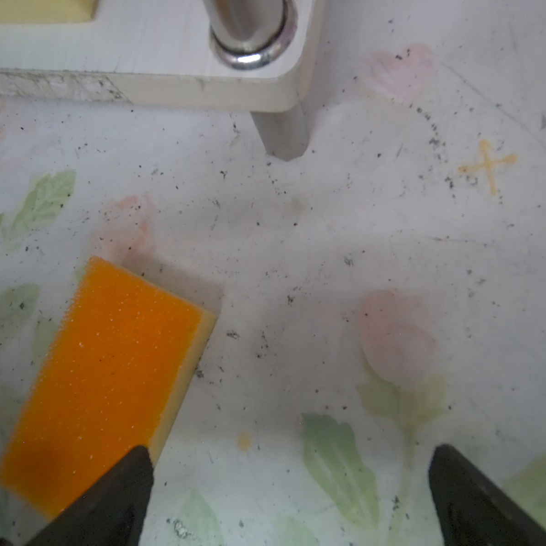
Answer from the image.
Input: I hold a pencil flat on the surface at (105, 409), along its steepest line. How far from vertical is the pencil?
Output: approx. 88°
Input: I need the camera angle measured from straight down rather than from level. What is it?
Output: approx. 17°
